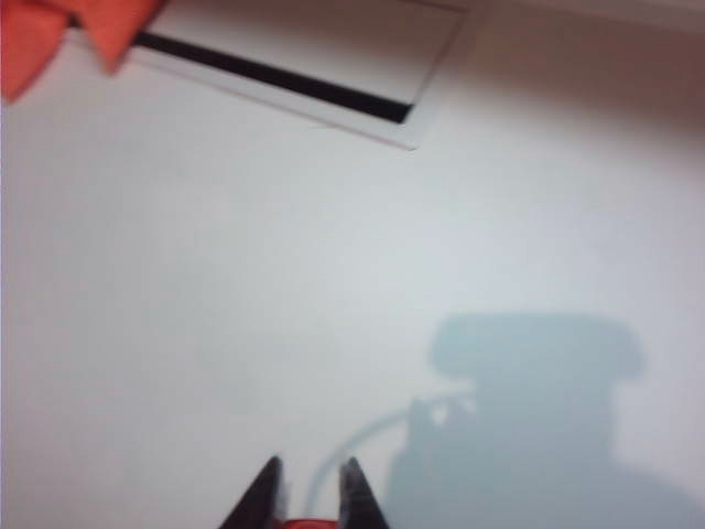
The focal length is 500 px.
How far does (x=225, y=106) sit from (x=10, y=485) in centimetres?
24.4

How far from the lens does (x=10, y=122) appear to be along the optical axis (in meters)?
0.367

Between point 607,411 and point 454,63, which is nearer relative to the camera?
point 607,411

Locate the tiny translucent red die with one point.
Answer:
(305, 522)

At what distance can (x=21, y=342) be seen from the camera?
285mm

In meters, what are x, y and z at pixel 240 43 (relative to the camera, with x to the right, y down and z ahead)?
(-0.082, -0.152, 0.350)

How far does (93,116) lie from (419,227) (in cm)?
24.9

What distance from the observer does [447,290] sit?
0.244 metres

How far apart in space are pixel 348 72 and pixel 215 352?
18.9cm

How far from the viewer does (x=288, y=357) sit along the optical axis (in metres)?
0.247

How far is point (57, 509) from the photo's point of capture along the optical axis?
241mm

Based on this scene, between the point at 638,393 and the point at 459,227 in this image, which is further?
the point at 459,227

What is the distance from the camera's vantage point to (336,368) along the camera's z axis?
0.788 feet

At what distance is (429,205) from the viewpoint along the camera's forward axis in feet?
0.871

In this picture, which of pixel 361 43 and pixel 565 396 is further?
pixel 361 43

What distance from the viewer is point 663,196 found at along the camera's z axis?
0.240 m

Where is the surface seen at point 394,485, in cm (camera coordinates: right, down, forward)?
(1.5, 9.5, 21.4)

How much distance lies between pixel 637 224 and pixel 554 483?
0.407ft
